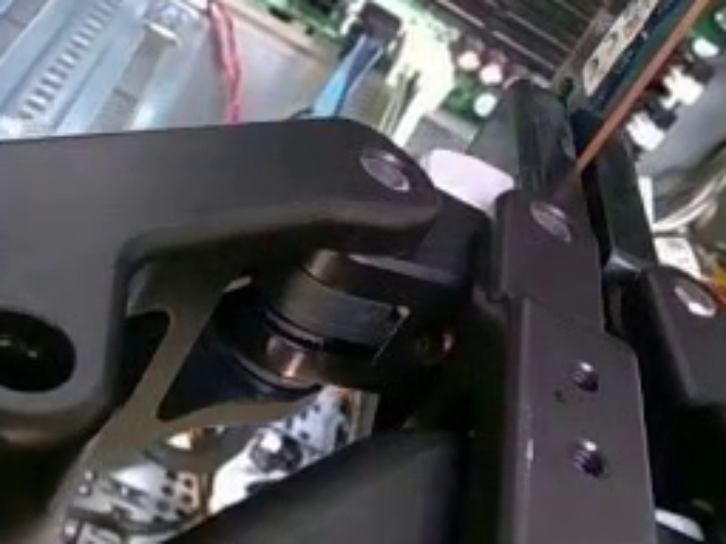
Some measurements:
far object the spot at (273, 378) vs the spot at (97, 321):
the spot at (273, 378)
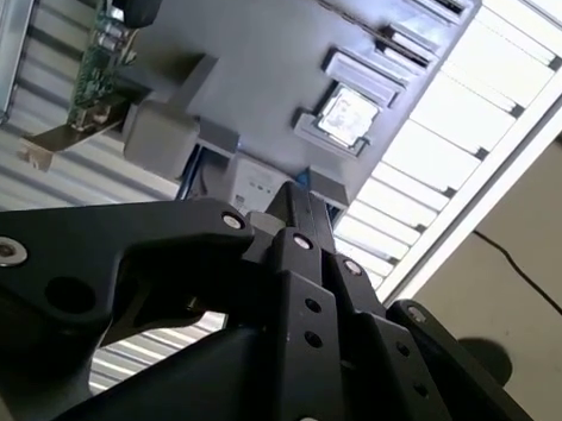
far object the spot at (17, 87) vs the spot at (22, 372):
the spot at (17, 87)
